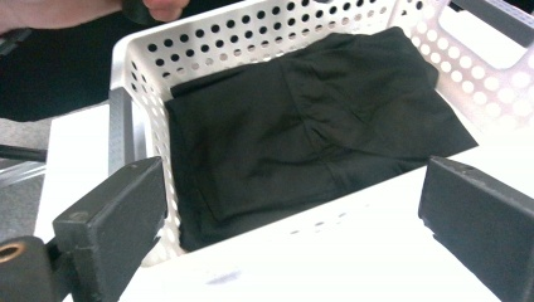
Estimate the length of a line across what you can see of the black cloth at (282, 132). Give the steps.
Physical size ≈ 25.0 cm
Opposite edges: (174, 172), (438, 76)
Size in the image = √((438 − 174)² + (172 − 76)²) = 281 px
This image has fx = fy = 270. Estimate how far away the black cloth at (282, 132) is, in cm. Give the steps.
Distance from the camera = focal length × physical size ÷ size in the image = 270 × 25.0 ÷ 281 = 24.0 cm
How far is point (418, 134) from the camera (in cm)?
21.9
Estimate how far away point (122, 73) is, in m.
0.210
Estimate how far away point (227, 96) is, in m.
0.269
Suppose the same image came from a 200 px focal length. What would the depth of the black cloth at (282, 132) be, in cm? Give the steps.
Distance from the camera = focal length × physical size ÷ size in the image = 200 × 25.0 ÷ 281 = 17.8 cm
